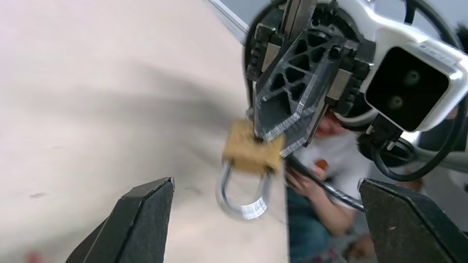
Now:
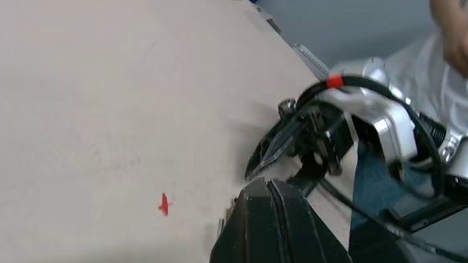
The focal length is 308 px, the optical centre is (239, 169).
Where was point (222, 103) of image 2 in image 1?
[118, 91]
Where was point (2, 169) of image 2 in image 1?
out of view
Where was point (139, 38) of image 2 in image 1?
out of view
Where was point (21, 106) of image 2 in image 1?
out of view
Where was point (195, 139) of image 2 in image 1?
[80, 157]
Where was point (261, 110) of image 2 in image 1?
[174, 91]
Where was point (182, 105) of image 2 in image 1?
[53, 105]
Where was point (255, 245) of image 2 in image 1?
on the gripper
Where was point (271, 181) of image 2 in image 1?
on the gripper
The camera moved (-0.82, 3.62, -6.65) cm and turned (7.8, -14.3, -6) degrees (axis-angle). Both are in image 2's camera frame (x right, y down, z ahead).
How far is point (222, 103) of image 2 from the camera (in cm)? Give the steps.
In image 1: (118, 91)
Lens distortion: small
With the camera's turn undone = (118, 91) rotated by (-7.8, 14.3, 6) degrees = (208, 130)
Shift in y = 130 - 103 = 27 px
Pixels from centre = 130 - 169 = -39 px
Depth = (focal length * move down - pixels from centre * move ahead) / shift = (308 * 3.62 - (-39) * (-6.65)) / 27 = (1114.96 - 259.35) / 27 = 855.61 / 27 = 31.7 cm
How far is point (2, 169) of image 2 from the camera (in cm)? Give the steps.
In image 1: out of view, so can't triangulate
Depth by eye ≈ 14.0 cm
